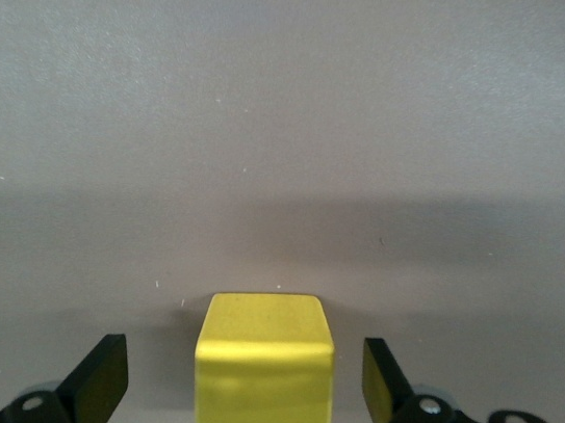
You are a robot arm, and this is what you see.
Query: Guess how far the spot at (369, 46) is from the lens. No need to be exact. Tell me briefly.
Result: Roughly 17 centimetres.
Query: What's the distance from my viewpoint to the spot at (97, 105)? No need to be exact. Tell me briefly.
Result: About 17 centimetres from the camera.
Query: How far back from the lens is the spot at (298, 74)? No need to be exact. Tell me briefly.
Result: Looks like 17 centimetres.
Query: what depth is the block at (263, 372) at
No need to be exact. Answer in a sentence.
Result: It's about 14 centimetres away.
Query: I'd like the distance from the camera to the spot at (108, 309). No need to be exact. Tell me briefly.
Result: Around 19 centimetres.
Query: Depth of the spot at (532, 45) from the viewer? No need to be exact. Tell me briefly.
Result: Looks like 17 centimetres.
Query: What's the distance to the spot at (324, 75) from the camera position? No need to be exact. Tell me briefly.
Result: Somewhere near 17 centimetres.
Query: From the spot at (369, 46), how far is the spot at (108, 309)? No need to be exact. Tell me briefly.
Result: ~17 centimetres
